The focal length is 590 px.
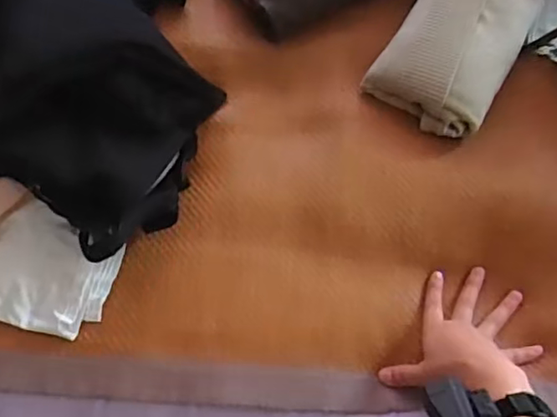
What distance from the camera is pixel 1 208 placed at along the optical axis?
601mm

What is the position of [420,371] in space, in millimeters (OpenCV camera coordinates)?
(138, 160, 566)

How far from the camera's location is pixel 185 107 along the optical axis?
0.674m

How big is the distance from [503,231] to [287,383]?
286 millimetres

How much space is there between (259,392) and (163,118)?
0.306 meters

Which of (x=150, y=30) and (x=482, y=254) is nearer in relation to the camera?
(x=482, y=254)

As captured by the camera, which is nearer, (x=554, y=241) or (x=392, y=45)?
(x=554, y=241)

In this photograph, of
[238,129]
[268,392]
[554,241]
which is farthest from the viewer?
[238,129]

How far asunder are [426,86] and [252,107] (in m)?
0.202

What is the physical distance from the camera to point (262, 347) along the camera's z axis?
1.907 ft

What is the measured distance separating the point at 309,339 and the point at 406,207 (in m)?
0.181

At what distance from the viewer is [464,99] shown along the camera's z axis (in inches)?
25.95

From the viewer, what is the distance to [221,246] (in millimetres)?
633

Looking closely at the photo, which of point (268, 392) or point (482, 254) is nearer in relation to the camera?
point (268, 392)

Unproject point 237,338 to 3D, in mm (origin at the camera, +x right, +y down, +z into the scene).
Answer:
(-42, 131, 585)

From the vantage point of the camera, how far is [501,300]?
0.631 meters

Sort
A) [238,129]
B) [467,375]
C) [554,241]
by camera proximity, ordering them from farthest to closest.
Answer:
1. [238,129]
2. [554,241]
3. [467,375]

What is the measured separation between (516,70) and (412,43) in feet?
0.449

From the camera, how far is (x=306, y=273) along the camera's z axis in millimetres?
615

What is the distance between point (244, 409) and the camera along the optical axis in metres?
0.563

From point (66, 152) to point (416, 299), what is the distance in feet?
1.276

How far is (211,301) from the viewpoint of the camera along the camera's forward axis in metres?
0.605

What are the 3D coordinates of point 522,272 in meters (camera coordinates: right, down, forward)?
(0.264, 0.069, 0.635)
